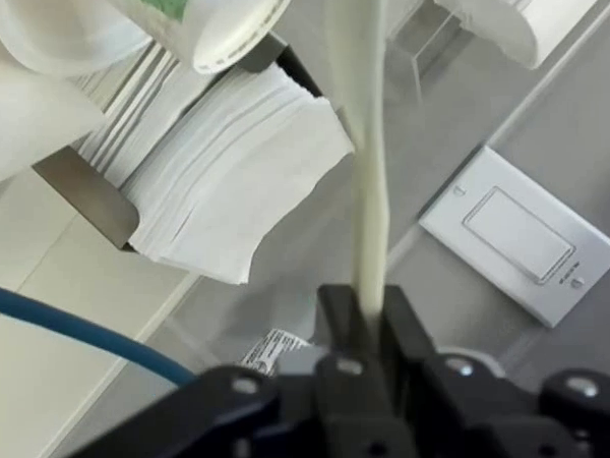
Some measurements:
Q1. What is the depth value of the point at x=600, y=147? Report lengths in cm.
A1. 51.8 cm

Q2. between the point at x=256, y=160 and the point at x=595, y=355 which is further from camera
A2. the point at x=595, y=355

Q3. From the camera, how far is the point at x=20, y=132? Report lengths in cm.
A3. 33.2 cm

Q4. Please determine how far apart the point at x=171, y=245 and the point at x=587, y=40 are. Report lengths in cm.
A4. 31.8 cm

